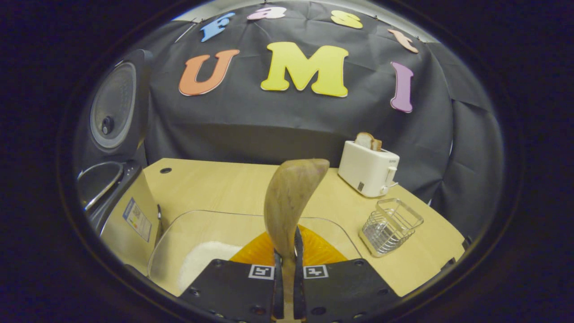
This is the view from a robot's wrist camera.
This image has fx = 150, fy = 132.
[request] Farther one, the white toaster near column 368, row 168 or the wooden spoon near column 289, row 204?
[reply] white toaster
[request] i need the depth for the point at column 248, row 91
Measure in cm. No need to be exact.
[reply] 52
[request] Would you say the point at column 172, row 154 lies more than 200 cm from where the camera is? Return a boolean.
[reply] false
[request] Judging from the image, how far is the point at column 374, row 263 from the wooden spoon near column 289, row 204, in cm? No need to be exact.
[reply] 26
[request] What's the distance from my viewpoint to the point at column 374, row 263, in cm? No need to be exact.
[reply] 19
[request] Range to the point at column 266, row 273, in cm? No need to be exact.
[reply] 6
